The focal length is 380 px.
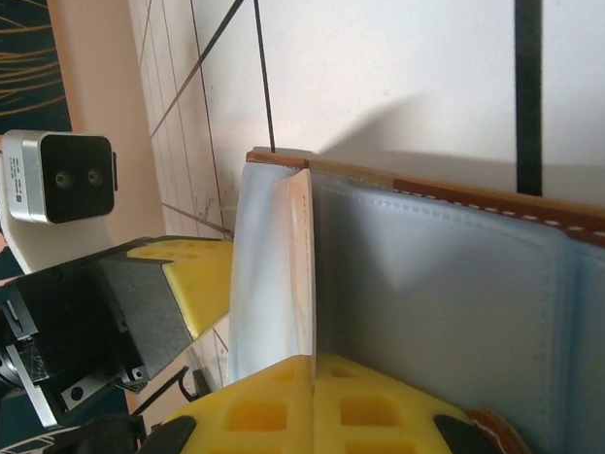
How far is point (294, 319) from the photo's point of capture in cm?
10.1

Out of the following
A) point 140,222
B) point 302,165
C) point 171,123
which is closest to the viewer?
point 302,165

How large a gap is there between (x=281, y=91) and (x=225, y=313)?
100 millimetres

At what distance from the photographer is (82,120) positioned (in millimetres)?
596

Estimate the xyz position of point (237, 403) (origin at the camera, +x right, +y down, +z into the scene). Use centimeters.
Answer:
(-1.2, 3.2, 6.8)

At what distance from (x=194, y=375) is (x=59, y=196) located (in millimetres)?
372

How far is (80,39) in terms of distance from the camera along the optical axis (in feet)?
1.925

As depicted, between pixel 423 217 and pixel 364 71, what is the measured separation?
0.038 metres

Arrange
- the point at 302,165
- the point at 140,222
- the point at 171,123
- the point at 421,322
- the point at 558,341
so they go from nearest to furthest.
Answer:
1. the point at 558,341
2. the point at 421,322
3. the point at 302,165
4. the point at 171,123
5. the point at 140,222

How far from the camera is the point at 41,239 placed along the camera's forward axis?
0.189m

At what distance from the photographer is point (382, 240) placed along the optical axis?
0.080 metres

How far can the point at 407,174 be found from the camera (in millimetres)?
79

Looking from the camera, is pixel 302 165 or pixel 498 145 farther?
pixel 302 165

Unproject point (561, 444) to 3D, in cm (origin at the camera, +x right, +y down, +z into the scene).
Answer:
(3.6, 3.1, 5.2)

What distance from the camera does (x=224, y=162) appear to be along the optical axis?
0.211 metres

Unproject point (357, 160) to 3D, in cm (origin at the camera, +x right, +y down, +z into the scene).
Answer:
(1.4, -1.6, 9.4)

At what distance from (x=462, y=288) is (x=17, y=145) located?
0.630 ft

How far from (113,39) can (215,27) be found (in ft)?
1.725

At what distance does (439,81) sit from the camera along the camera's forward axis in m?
0.067

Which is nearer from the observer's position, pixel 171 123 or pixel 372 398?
pixel 372 398

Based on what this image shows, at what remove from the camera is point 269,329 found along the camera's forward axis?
11.7 centimetres

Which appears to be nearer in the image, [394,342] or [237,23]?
[394,342]
